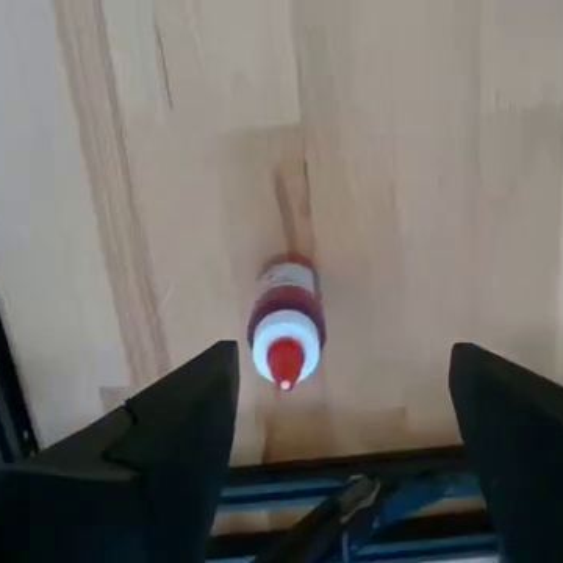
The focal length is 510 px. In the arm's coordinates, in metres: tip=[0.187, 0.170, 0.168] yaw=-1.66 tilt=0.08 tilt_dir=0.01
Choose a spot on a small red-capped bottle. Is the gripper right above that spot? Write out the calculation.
Small red-capped bottle: at (285, 319)
Spot straight below the gripper: (324, 221)
Offset right in the image: about -0.018 m
Offset up in the image: about -0.025 m
Image right, in the arm's axes = (cos(yaw), sin(yaw)) = (cos(-1.66), sin(-1.66)) = (-0.089, -0.996)
Image up, in the arm's axes = (-sin(yaw), cos(yaw)) = (0.996, -0.089)
Move = offset right * image right + offset up * image up = -0.018 * (-0.089, -0.996) + (-0.025) * (0.996, -0.089) = (-0.023, 0.020) m
Goal = tip + move = (0.187, 0.170) + (-0.023, 0.020) = (0.164, 0.190) m
Length of the move = sqrt((-0.023)^2 + 0.020^2) = 0.030 m
Lined up (within 0.02 m)? 0.030 >= 0.02, so no
